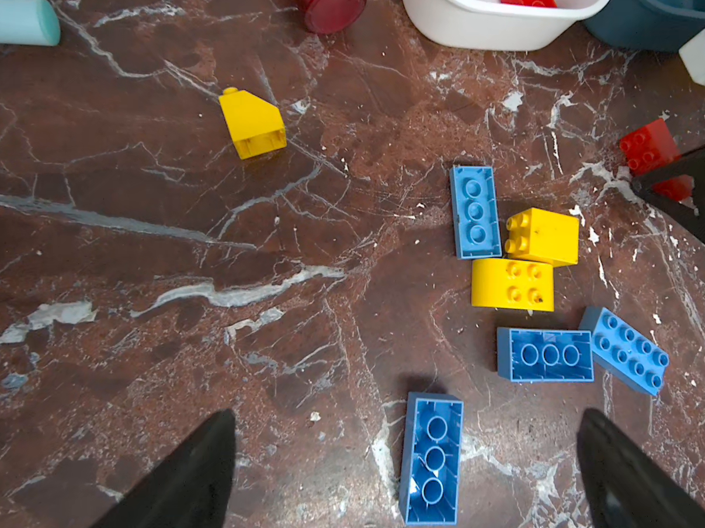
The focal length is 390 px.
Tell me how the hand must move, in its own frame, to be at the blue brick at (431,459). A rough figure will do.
You'd move 1 inch right, 6 inches down and 4 inches forward.

